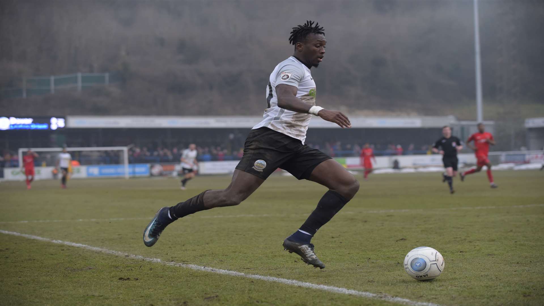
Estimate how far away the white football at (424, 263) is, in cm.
443.0
